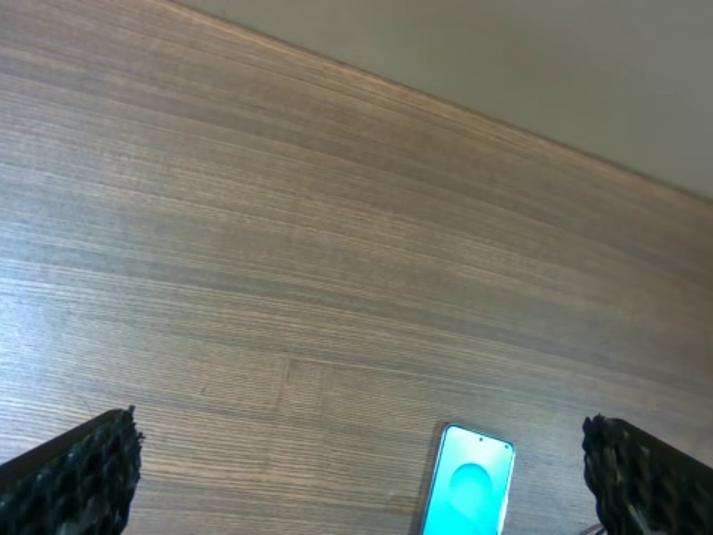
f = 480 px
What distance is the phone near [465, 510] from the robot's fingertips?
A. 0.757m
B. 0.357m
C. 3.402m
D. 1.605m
B
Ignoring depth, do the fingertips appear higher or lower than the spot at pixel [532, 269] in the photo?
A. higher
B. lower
B
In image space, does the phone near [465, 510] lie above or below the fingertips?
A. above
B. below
B
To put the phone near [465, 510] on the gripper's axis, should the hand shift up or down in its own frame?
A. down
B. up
A
